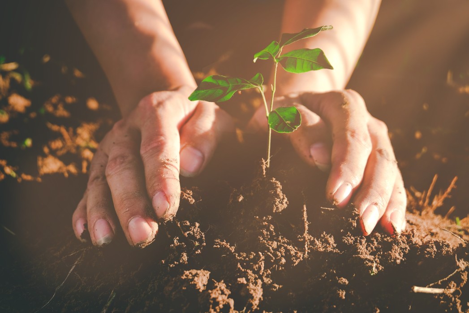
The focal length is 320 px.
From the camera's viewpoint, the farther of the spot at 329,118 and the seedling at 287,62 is the spot at 329,118.
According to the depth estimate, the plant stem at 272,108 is 24.6 cm from the camera.
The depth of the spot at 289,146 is 27.6 cm.
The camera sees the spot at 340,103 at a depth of 27.4 cm.
